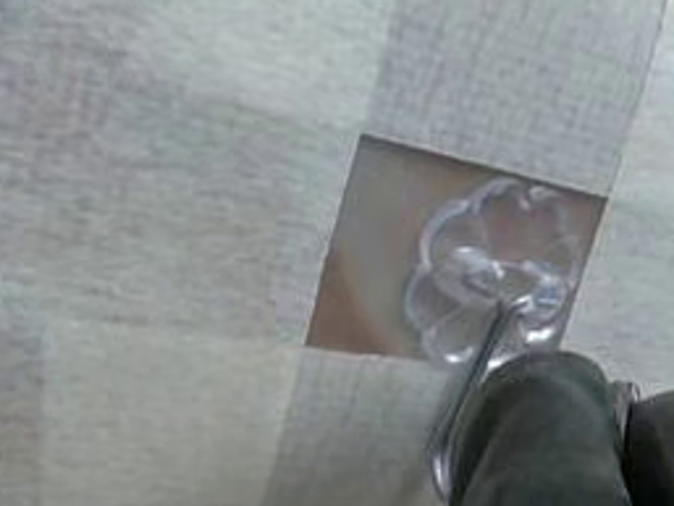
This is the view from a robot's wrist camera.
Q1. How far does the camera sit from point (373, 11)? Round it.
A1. 10 centimeters.

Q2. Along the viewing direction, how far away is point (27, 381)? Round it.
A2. 10 centimeters.

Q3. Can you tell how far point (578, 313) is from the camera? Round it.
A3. 13 centimeters.

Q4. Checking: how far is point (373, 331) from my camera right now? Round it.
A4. 12 centimeters.

